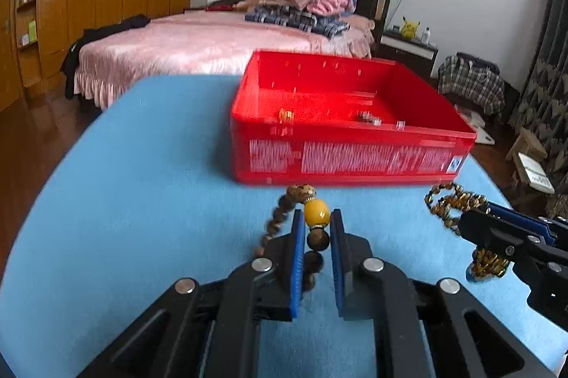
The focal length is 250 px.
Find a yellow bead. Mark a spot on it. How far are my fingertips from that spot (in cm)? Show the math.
Where the fingertips would meet: at (316, 223), depth ≈ 13.1 cm
Yellow bead: at (316, 211), depth ≈ 11.8 cm
Ahead = object depth - fingertip depth = 11.8 - 13.1 = -1.3 cm
Right of the fingertips ≈ 0.0 cm
Down from the fingertips ≈ -0.9 cm
Total distance = sqrt(ahead^2 + right^2 + down^2) = sqrt((-1.3)^2 + 0.0^2 + (-0.9)^2) = 1.6 cm
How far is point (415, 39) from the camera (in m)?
1.765
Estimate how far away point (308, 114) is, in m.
0.337
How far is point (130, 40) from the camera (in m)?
0.854
